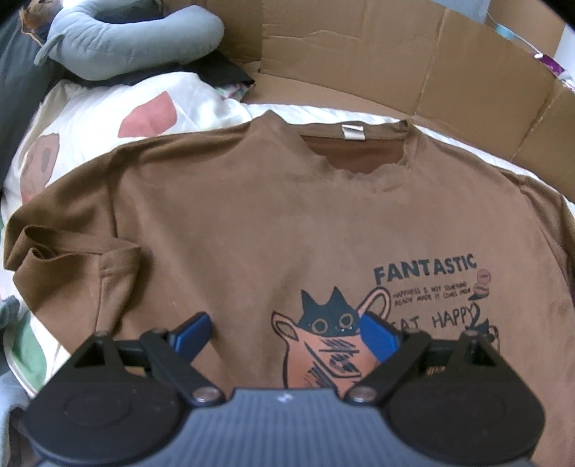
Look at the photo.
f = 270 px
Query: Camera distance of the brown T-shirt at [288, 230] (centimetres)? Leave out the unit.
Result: 21.8
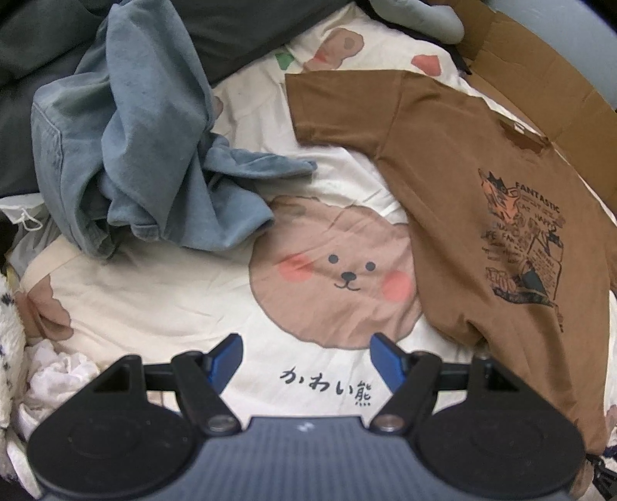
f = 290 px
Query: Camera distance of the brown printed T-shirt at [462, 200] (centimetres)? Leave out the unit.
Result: 32.8
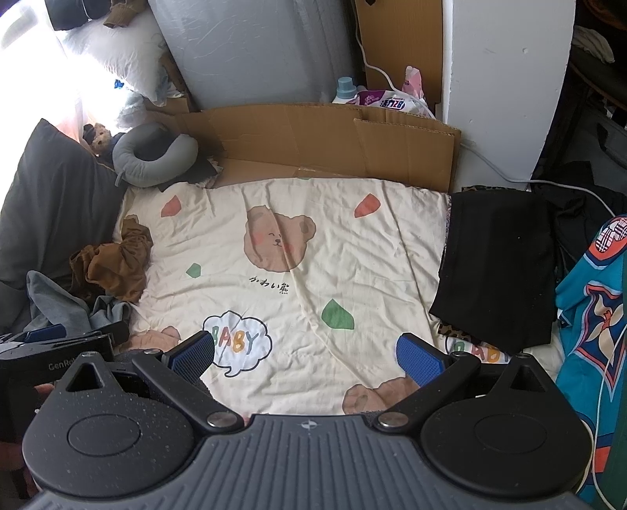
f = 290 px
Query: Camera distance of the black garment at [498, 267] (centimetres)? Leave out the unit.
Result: 46.0
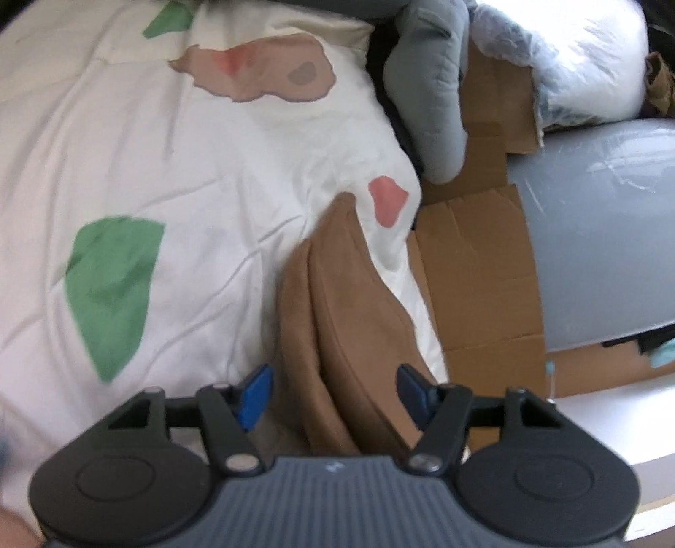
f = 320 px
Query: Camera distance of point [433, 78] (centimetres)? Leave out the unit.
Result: 25.8
